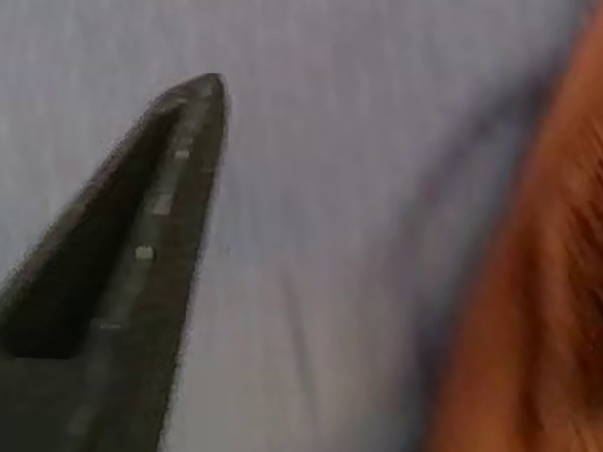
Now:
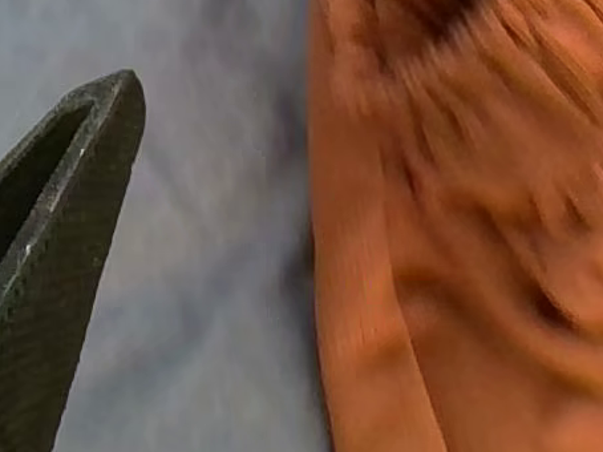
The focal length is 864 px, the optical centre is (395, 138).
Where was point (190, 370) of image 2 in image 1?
out of view
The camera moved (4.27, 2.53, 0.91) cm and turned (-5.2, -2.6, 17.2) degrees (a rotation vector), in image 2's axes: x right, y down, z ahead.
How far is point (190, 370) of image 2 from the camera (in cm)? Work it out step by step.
Same point in image 1: out of view, so can't triangulate
Depth ≈ 15.5 cm
